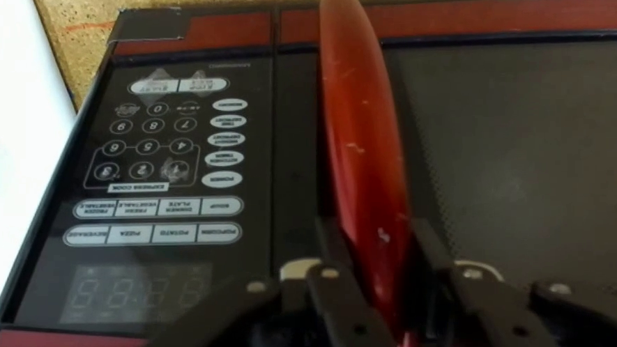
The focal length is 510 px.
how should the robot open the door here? grip the handle and pull gently
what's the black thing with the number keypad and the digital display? a microwave
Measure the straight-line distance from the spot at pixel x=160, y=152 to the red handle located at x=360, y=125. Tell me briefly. About 10.4cm.
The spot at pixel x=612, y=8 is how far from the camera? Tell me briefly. It's roughly 30.8cm from the lens.
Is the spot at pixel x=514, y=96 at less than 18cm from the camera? No
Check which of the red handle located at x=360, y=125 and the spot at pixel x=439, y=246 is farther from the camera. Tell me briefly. I'd go with the red handle located at x=360, y=125.
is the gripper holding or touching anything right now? its fingers are around the long red handle, though it's hard to tell if they're gripping it tightly.
